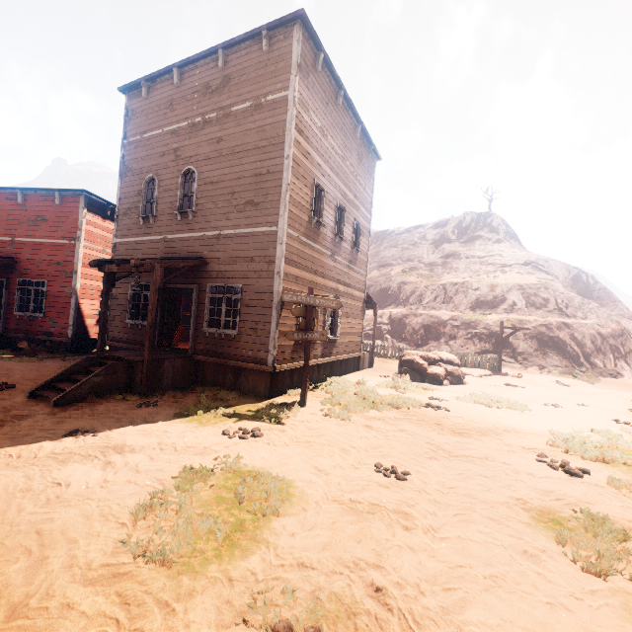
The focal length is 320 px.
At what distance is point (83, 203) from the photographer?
13.1m

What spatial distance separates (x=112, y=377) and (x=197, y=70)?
1063cm

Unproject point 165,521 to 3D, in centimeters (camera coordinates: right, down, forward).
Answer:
(-177, 241, 371)

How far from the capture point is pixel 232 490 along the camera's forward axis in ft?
14.6

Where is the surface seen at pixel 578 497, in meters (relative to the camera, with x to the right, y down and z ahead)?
(4.16, 2.88, 5.02)

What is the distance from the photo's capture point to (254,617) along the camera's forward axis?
2607mm

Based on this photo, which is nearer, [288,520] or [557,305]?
[288,520]

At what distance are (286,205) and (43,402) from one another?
7.87m

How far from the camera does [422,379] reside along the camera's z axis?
14023 mm

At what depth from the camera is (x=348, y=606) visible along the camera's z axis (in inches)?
108

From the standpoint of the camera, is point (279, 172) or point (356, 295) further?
point (356, 295)

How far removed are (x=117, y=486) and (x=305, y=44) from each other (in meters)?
12.0

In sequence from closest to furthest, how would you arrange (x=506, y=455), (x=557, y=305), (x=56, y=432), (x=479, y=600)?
(x=479, y=600) < (x=56, y=432) < (x=506, y=455) < (x=557, y=305)

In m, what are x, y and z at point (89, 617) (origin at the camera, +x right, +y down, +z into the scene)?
(-1.79, 2.38, 2.50)

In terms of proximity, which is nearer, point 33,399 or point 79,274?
point 33,399

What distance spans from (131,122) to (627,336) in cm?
3288

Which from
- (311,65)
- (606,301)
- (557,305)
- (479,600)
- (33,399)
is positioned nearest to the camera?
(479,600)

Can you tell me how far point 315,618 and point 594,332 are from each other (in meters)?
28.0

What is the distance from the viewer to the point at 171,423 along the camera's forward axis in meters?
6.80

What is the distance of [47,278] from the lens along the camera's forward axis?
43.5ft

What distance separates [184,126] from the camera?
440 inches

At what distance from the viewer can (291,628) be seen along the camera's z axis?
247 cm

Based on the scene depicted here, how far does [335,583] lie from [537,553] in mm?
2425
